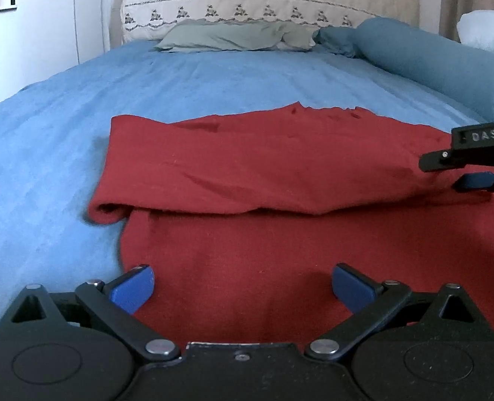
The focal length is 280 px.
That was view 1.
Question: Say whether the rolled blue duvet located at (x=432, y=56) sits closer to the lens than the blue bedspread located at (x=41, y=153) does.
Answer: No

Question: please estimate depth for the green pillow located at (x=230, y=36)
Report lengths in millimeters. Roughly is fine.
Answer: Maybe 1051 mm.

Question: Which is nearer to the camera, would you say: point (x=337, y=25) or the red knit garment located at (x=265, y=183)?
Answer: The red knit garment located at (x=265, y=183) is closer to the camera.

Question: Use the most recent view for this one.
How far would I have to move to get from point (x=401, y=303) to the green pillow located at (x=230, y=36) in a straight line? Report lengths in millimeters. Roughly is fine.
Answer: 1227 mm

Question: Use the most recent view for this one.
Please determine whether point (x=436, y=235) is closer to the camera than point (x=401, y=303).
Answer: No

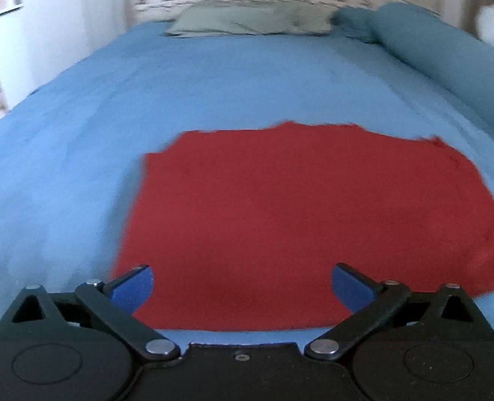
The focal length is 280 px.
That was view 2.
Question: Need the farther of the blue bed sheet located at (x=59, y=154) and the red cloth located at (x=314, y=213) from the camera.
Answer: Looks like the blue bed sheet.

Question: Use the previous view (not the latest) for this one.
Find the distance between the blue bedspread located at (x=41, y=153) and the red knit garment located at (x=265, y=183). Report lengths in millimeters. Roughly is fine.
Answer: The distance is about 255 mm.

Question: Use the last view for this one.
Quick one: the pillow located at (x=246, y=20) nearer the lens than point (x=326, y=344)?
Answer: No

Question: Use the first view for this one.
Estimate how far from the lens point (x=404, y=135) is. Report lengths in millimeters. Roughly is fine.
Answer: Maybe 320 mm.

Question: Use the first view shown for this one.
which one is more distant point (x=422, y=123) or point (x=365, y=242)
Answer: The more distant is point (x=422, y=123).

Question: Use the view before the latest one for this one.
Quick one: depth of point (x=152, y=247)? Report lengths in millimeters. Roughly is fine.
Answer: I'd say 160 mm.

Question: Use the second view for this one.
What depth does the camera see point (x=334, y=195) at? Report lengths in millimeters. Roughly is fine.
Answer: Approximately 290 mm.

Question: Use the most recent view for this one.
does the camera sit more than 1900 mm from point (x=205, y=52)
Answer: No

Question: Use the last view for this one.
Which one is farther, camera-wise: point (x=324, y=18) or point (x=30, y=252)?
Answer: That's point (x=324, y=18).

